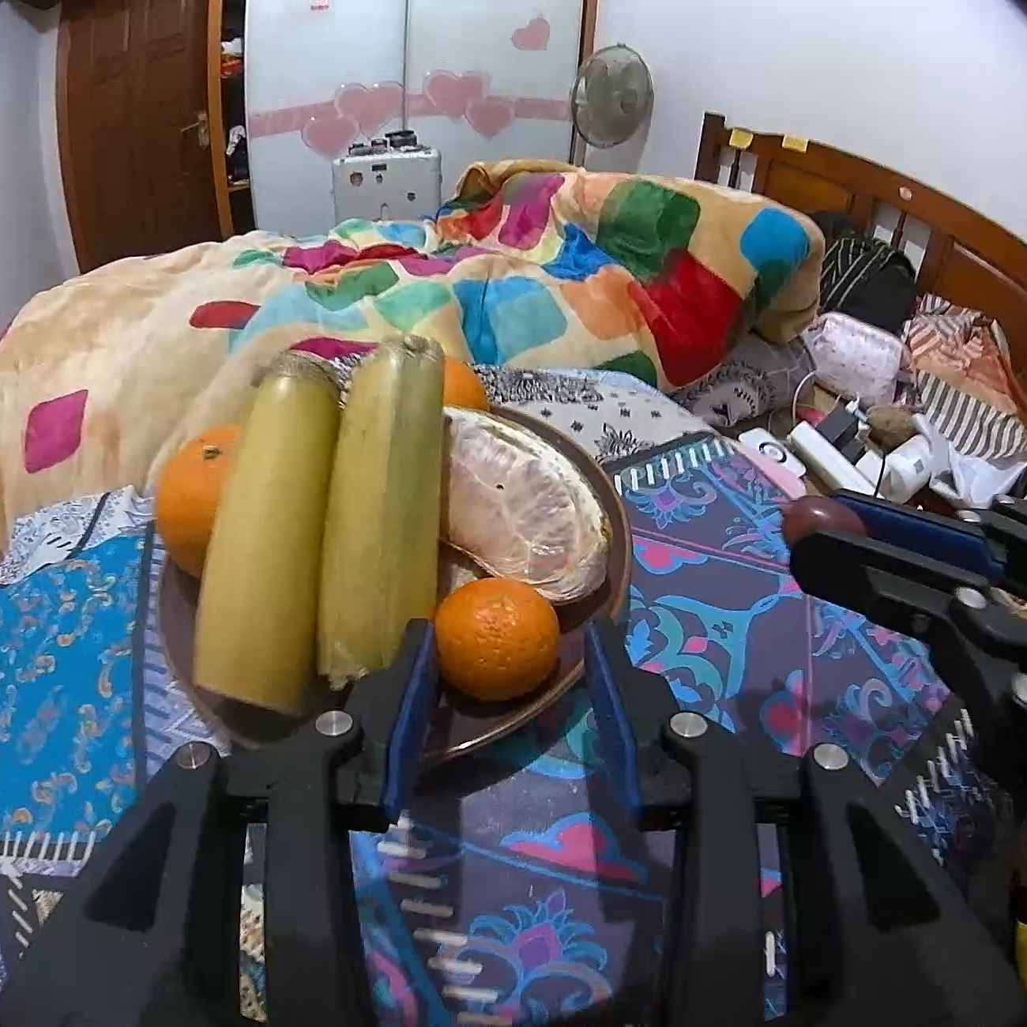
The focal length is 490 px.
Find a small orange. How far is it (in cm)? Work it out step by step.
Location: (496, 629)
Opposite edges: (491, 578), (505, 699)
Size in the image = √((505 - 491)² + (699 - 578)²) = 122 px
Actual size ≈ 3.5 cm
Depth = focal length × actual size / size in the image = 490 × 3.5 / 122 = 14.1 cm
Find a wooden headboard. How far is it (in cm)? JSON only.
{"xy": [848, 179], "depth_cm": 81.8}
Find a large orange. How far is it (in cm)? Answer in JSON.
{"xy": [193, 475], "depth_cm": 14.9}
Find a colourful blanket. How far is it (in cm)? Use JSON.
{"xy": [197, 318], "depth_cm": 42.0}
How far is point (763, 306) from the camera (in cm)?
50.5
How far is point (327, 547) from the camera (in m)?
0.134
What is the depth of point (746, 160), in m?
1.083
